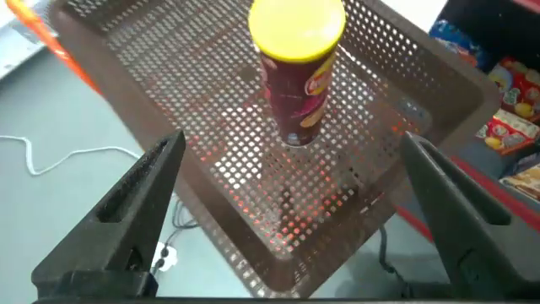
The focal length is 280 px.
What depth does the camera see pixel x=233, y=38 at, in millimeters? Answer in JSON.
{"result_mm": 434}
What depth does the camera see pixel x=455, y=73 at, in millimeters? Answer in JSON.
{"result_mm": 308}
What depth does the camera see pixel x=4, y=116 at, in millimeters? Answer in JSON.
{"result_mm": 1182}
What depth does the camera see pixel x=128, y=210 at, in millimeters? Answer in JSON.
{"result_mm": 81}
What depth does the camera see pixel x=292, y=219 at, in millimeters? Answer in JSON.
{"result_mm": 368}
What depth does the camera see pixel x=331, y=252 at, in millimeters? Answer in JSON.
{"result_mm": 272}
